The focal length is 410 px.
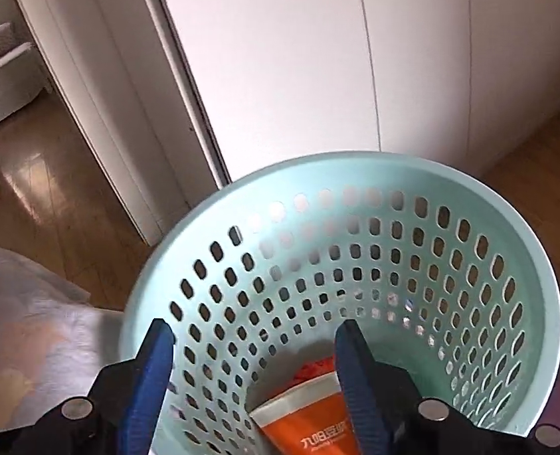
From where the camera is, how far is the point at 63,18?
0.854 meters

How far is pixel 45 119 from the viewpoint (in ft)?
8.998

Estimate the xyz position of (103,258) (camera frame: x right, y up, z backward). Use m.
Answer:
(-0.647, -0.114, -1.404)

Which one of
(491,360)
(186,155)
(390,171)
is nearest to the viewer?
(491,360)

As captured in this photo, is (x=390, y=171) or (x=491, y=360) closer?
(x=491, y=360)

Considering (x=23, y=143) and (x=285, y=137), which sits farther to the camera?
(x=23, y=143)

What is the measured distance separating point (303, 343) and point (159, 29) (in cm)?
47.1

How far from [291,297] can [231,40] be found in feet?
1.297

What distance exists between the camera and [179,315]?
0.951ft

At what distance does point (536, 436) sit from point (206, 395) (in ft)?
0.886

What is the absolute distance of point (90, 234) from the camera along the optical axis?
153.7 cm

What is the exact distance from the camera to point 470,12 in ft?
2.678

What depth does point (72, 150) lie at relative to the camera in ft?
7.159

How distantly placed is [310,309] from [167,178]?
0.993 m

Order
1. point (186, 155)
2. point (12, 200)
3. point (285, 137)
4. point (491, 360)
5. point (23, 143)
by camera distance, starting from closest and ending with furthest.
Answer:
point (491, 360) → point (285, 137) → point (186, 155) → point (12, 200) → point (23, 143)

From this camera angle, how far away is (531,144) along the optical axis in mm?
1306

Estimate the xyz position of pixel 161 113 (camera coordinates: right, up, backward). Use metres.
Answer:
(-0.273, 0.266, -0.896)

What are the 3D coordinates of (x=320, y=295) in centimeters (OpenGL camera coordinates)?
(4.1, -6.9, -41.2)

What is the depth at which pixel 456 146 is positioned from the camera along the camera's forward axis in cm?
106.3

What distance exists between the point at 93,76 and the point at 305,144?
65.4 centimetres

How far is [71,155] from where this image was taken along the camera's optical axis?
214.0 centimetres

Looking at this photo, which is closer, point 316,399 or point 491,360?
point 491,360

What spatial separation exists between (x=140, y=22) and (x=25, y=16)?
48.7 cm
